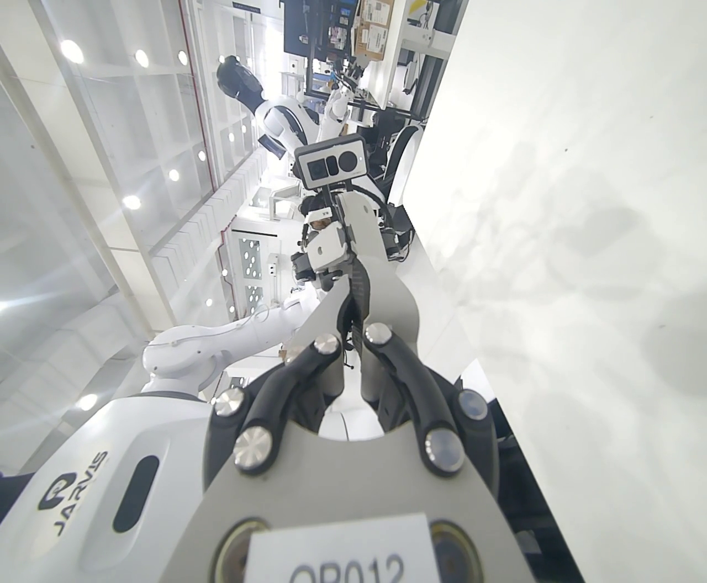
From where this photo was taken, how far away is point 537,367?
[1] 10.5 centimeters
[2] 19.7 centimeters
2
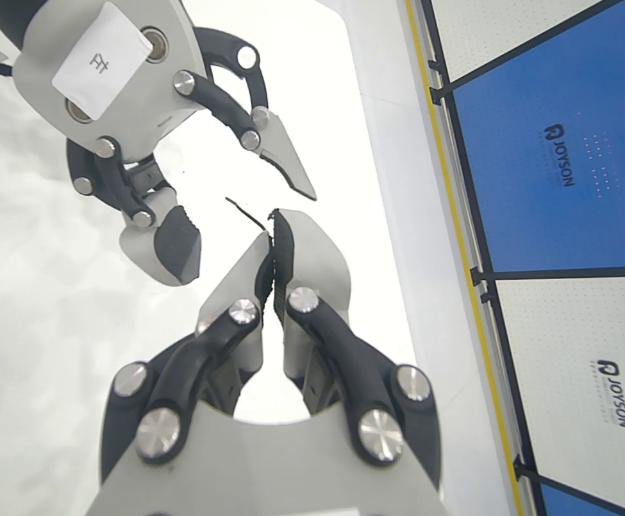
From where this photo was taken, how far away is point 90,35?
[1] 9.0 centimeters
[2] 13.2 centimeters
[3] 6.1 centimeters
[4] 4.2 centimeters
1
